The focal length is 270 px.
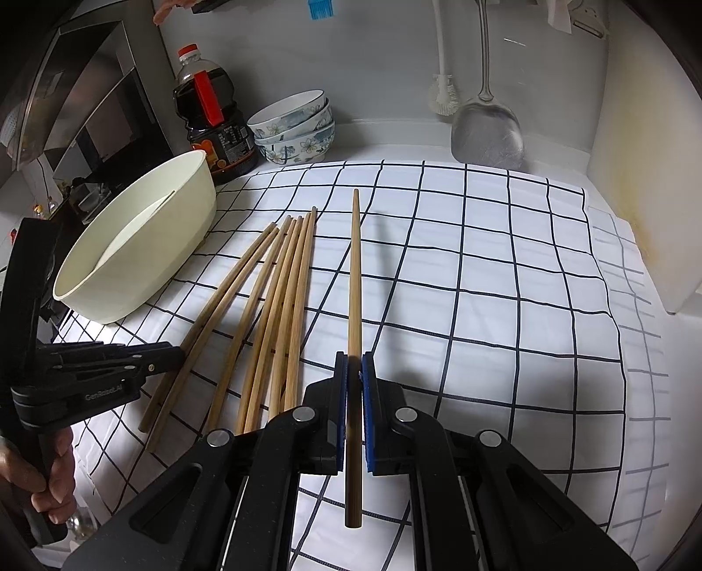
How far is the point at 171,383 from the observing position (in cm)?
17.3

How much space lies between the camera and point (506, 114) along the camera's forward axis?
0.734ft

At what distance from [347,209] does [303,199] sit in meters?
0.059

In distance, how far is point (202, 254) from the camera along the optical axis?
26.6 centimetres

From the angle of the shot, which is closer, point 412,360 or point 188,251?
point 412,360

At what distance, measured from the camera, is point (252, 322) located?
0.651 ft

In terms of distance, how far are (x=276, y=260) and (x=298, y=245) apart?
0.024 metres

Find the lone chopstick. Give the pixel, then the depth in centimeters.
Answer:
(355,272), 16.4 centimeters

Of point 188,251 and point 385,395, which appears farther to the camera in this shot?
point 188,251

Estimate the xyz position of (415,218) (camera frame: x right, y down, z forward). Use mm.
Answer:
(59, -77, 241)

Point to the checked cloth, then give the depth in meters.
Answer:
(483, 286), 0.184 meters

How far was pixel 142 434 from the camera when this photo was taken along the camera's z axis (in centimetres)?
14.6

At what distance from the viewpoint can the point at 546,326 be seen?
0.504 ft

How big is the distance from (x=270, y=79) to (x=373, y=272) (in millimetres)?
384

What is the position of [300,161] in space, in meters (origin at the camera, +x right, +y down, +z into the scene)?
(-0.070, -0.186, 0.326)

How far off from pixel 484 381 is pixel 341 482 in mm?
101

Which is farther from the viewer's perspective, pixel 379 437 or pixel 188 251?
pixel 188 251

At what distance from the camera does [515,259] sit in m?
0.194

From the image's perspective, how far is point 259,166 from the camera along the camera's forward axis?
396mm
